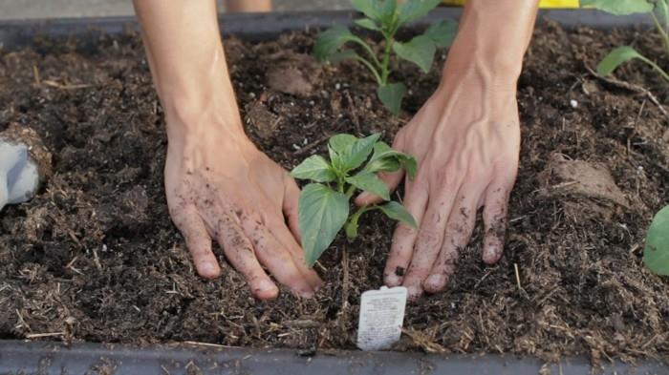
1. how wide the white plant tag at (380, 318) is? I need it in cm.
3.4 cm
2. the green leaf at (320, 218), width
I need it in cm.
3.8 cm
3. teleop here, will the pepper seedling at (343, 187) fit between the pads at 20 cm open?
Yes
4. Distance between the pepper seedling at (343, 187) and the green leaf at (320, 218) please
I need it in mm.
113 mm
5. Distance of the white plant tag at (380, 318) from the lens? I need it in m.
0.959 m
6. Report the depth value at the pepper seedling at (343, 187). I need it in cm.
108.3 cm
